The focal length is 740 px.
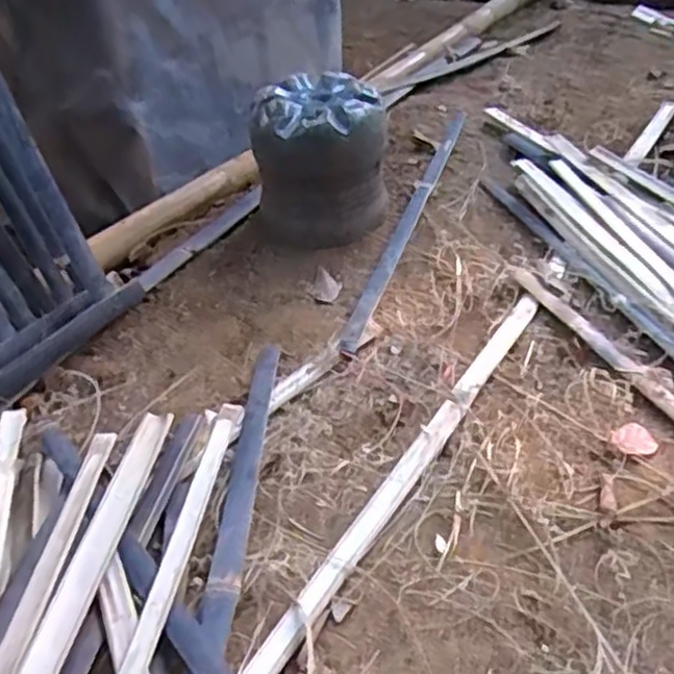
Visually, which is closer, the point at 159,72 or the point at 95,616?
the point at 95,616

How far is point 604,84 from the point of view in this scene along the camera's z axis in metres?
1.877

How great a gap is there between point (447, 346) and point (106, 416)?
522mm

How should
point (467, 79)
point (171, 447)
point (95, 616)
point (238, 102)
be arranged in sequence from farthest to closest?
1. point (467, 79)
2. point (238, 102)
3. point (171, 447)
4. point (95, 616)

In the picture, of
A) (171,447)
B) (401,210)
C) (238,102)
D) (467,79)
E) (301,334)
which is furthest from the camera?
(467,79)

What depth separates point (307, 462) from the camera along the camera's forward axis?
98.9cm

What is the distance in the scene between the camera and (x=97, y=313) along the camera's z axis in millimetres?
1199

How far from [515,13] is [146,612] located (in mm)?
2162

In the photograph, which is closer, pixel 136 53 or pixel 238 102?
pixel 136 53

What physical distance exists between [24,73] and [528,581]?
1.358 meters

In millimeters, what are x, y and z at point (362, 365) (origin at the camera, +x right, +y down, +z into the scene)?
(38, 43, 1129)

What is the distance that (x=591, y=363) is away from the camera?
108.0 cm

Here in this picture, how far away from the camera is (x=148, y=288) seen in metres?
1.301

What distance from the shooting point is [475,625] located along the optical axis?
0.794 meters

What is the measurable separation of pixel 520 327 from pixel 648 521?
37.7cm

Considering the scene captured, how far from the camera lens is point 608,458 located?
94.8 cm

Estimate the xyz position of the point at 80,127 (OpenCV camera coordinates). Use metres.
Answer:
(-0.532, -0.435, 1.547)

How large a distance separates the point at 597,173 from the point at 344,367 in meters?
0.661

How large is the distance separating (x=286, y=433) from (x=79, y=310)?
0.415m

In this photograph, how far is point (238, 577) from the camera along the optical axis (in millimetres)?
841

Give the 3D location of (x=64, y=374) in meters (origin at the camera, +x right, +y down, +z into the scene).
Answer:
(-0.426, 0.059, 1.161)

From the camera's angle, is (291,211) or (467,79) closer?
(291,211)

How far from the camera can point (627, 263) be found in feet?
4.028
